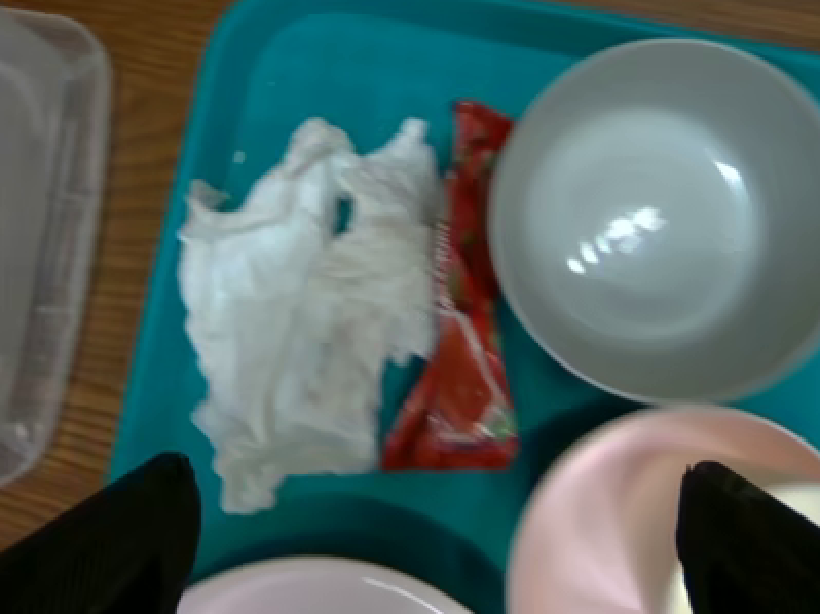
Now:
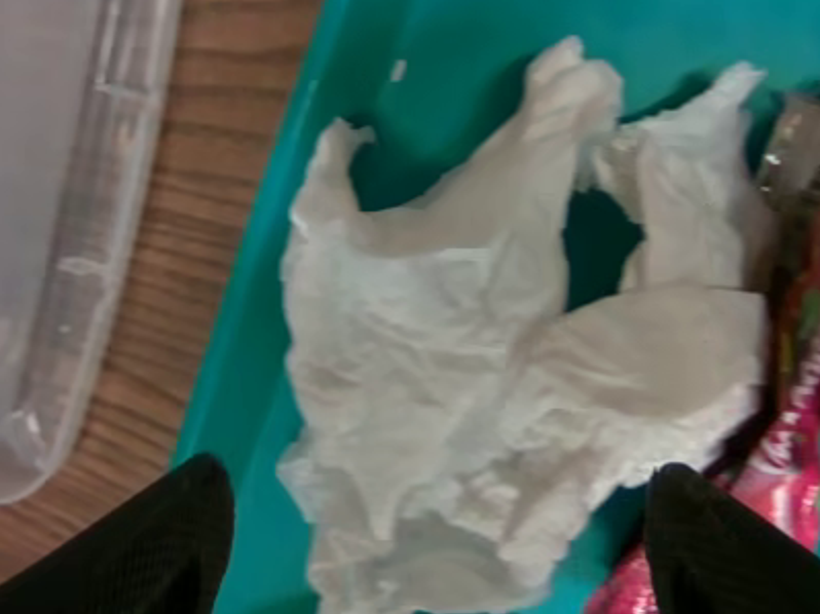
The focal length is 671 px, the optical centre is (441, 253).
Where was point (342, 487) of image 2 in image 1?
[226, 399]
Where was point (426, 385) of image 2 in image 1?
[265, 318]
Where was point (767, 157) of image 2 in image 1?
[448, 169]
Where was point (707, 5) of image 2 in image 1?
[403, 96]
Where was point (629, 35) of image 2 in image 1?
[365, 118]
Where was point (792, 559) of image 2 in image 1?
on the gripper
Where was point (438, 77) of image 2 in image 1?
[263, 158]
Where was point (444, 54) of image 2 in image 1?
[264, 145]
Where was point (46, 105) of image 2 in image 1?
[26, 213]
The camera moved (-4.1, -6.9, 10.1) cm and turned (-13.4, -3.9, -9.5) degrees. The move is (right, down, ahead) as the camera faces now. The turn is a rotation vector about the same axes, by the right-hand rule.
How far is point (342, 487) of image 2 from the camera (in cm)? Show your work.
In image 1: (226, 399)
Lens distortion: small
Corrected for the turn = (226, 399) rotated by (13.4, 3.9, 9.5) degrees = (271, 207)
Disparity in y = 207 − 487 = -280 px
Pixels from centre = 207 − 253 = -46 px
Depth = (focal length × move down − pixels from centre × move ahead) / disparity = (671 × (-6.9) − (-46) × 10.1) / (-280) = (-4629.9 − (-464.6)) / (-280) = -4165.3 / (-280) = 14.9 cm
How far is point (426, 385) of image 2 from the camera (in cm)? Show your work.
In image 1: (265, 318)
Lens distortion: small
Corrected for the turn = (265, 318) rotated by (13.4, 3.9, 9.5) degrees = (316, 135)
Disparity in y = 135 − 385 = -250 px
Pixels from centre = 135 − 253 = -118 px
Depth = (focal length × move down − pixels from centre × move ahead) / disparity = (671 × (-6.9) − (-118) × 10.1) / (-250) = (-4629.9 − (-1191.8)) / (-250) = -3438.1 / (-250) = 13.8 cm
